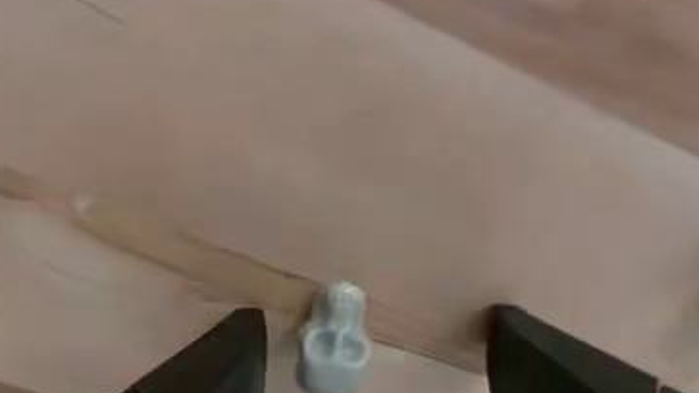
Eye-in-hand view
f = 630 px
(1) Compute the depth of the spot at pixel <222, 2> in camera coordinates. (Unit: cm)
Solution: about 8.0 cm
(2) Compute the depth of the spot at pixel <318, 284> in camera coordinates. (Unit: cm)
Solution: about 10.1 cm
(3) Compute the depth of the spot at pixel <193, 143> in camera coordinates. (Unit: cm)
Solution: about 8.8 cm
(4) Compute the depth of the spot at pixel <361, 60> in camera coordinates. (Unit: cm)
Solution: about 8.5 cm
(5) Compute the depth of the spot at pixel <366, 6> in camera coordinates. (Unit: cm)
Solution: about 8.1 cm
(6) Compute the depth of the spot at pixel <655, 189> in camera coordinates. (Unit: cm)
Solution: about 9.7 cm
